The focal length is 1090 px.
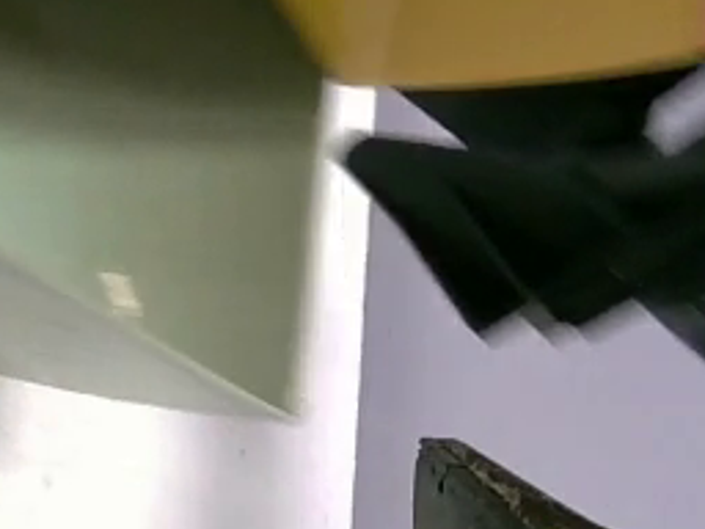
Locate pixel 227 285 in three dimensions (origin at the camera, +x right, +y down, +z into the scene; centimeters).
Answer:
(-2.9, 0.5, 25.2)

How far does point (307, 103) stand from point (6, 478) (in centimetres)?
13.4

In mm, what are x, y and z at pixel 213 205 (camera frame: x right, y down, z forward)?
(-33, -14, 258)

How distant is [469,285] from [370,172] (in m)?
0.049

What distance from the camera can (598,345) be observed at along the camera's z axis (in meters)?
0.702

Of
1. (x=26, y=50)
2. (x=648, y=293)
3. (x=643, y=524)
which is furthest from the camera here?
(x=643, y=524)

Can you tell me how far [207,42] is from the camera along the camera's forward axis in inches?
10.11

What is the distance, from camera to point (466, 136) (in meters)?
0.413

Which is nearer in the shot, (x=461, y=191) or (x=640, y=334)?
(x=461, y=191)

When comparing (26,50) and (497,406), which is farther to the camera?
(497,406)

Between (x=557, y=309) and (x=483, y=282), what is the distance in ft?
0.081

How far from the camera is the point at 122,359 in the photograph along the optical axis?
0.625 feet

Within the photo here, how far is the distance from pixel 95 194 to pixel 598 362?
1.636 feet

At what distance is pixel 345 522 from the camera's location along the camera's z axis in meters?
0.633

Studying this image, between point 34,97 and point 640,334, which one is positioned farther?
point 640,334

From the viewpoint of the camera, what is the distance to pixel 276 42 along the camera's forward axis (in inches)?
10.20

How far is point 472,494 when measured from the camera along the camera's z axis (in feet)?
0.411

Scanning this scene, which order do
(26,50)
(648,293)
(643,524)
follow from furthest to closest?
(643,524)
(648,293)
(26,50)

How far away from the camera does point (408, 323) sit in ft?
2.387

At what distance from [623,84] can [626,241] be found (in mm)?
72

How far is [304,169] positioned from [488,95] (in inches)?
6.12

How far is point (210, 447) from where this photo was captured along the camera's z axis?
0.440m

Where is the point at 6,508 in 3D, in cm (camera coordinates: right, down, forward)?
(-9.8, 6.9, 29.3)
